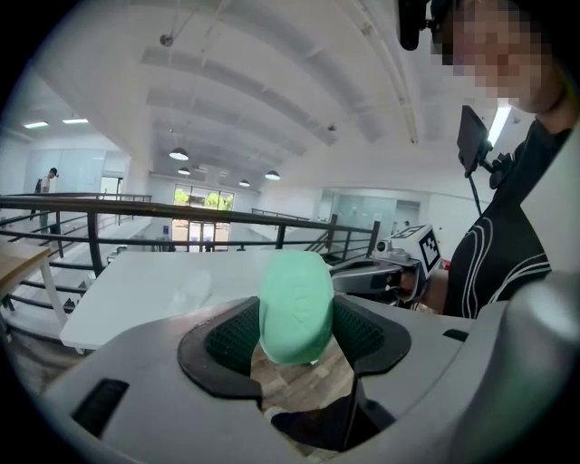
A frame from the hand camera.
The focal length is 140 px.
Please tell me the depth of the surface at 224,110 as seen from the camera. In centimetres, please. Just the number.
306.4
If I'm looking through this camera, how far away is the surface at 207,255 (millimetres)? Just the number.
816
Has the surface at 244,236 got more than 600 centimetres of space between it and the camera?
yes
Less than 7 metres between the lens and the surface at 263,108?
yes
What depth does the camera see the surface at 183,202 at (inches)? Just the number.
247.7
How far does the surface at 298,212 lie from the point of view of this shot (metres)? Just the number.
6.110
